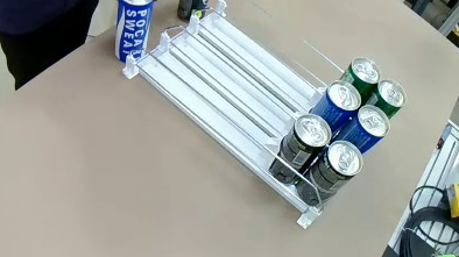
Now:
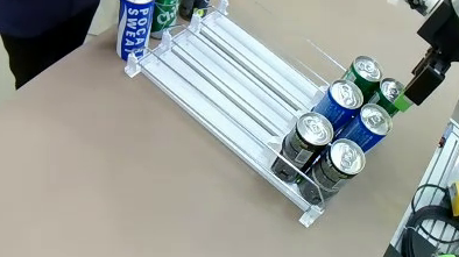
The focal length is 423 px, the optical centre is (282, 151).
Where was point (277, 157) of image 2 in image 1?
[275, 158]
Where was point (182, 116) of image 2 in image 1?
[180, 118]
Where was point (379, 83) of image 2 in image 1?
[377, 84]
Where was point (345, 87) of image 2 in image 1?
[343, 89]
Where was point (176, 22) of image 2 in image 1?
[174, 23]
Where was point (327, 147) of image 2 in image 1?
[325, 148]
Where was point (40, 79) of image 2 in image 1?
[38, 81]
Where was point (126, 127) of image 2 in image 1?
[124, 128]
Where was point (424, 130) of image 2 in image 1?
[422, 132]
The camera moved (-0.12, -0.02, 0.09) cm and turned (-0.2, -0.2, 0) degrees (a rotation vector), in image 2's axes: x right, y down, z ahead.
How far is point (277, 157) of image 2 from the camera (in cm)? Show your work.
Same point in image 1: (275, 158)
Lens distortion: small
Without the rotation = (275, 158) rotated by (0.2, 0.2, 0) degrees = (276, 157)
Parallax in x = 276 - 277 = -1 px, too small to triangulate
Depth by eye ≈ 60.9 cm
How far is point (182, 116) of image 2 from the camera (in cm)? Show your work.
Same point in image 1: (180, 118)
Lens distortion: small
Without the rotation = (180, 118) rotated by (0.2, 0.2, 0) degrees = (182, 117)
Parallax in y = 117 - 116 = 1 px, too small to triangulate
Depth by eye ≈ 63.6 cm
